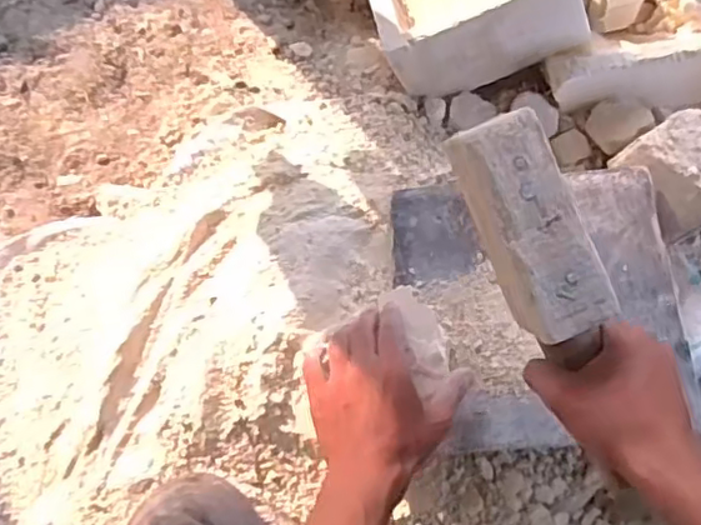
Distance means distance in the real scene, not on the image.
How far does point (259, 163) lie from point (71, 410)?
0.920 ft

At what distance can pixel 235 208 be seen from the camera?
710mm

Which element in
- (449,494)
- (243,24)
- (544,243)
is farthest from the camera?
(243,24)

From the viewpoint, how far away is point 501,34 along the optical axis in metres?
0.70

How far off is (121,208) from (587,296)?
52.0cm

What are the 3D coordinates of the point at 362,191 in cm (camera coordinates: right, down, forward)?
(1.3, -6.9, 70.2)

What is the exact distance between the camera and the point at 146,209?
75.7cm

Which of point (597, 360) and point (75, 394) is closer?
point (597, 360)

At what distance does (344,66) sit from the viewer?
80.3 centimetres

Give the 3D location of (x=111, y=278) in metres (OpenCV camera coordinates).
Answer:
(-0.225, 0.013, 0.719)

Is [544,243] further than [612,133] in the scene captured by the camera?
No

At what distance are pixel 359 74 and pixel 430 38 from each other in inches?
4.77

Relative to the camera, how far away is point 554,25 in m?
0.70

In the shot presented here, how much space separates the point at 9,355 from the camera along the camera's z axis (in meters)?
0.74

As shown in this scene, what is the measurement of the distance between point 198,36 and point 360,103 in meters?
0.22

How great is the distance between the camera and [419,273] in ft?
2.15

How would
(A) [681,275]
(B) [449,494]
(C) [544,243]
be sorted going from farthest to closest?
(A) [681,275] → (B) [449,494] → (C) [544,243]

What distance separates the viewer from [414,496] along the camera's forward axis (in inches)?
24.50

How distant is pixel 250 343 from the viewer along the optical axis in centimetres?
64.2

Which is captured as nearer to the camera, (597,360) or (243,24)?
(597,360)

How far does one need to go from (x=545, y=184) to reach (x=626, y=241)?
0.25 metres

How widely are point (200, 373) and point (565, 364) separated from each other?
327 millimetres

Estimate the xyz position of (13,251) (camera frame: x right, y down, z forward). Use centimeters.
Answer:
(-34.7, -1.3, 79.0)
